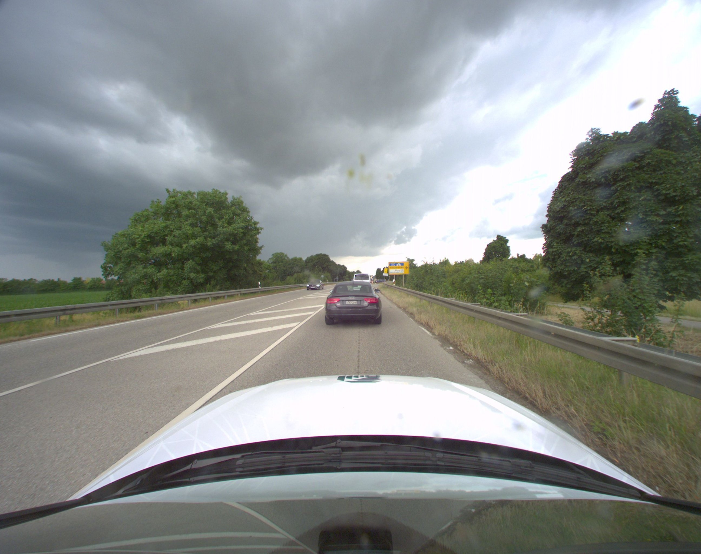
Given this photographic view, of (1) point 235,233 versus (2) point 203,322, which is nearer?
(2) point 203,322

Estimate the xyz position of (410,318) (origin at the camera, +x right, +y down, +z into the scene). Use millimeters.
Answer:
(1987, 1526, 9485)

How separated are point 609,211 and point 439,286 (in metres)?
9.25

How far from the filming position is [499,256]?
117 ft

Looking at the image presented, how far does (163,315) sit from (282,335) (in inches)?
306

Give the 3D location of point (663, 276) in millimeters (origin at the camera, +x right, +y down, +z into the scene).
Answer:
(8960, 31, 7630)

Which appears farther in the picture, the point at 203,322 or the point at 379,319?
the point at 203,322

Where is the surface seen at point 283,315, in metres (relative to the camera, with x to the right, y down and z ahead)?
(-2.94, 1.61, 10.68)

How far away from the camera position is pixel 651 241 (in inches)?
306

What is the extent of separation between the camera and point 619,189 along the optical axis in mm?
8410

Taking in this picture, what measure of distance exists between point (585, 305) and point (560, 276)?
6096 mm

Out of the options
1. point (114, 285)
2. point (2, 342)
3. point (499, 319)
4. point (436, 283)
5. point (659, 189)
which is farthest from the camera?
point (114, 285)

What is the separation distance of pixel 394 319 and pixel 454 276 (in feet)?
98.2

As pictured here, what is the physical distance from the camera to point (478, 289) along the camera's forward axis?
38.7 feet

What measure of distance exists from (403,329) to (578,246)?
24.1 ft

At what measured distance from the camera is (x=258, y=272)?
104ft

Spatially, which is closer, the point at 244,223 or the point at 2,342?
the point at 2,342

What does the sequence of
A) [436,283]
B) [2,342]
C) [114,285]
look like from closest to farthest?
[2,342], [436,283], [114,285]

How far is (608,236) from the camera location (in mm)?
8391

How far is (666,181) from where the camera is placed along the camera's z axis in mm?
7851

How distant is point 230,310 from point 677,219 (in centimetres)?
1649

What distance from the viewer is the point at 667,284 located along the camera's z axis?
757cm

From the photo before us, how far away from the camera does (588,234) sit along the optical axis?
898 centimetres
